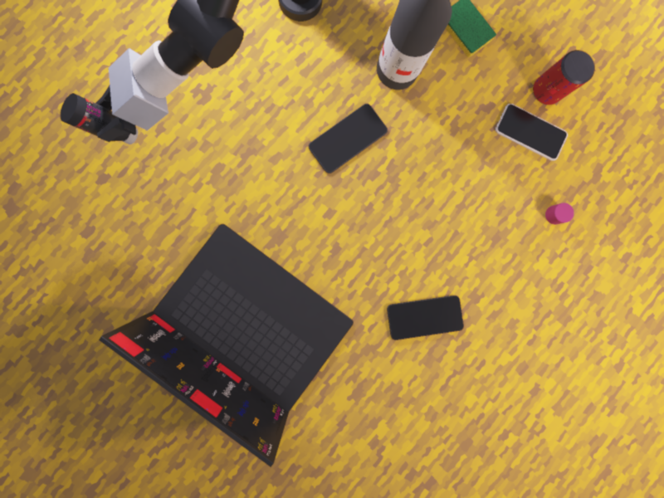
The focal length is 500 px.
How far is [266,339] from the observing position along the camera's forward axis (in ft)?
3.20

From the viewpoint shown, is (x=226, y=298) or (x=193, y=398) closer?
(x=193, y=398)

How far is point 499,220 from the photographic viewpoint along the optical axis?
1.03m

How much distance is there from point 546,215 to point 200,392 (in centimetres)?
75.7

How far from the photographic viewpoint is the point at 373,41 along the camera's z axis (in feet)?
3.40

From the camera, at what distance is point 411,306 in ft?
3.28

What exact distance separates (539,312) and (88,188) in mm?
941

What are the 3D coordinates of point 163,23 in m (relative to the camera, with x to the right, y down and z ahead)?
(-0.341, -0.457, 1.011)

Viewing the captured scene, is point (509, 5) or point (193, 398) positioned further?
point (509, 5)

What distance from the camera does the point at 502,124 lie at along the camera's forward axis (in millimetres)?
1034

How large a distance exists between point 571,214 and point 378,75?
48.0 cm

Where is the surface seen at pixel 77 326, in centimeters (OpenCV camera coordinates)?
(-49.4, 15.1, 96.7)

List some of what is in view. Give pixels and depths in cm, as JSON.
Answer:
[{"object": "sponge", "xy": [469, 27], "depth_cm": 102.4}, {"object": "phone", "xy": [531, 132], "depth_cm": 103.7}, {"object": "cylinder", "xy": [559, 213], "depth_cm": 99.7}]

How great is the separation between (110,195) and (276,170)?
1.085 feet

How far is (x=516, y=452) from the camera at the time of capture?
100.6cm

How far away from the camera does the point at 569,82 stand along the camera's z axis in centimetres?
93.5

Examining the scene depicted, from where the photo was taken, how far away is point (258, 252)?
985 mm

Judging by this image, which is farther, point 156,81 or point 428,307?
point 428,307
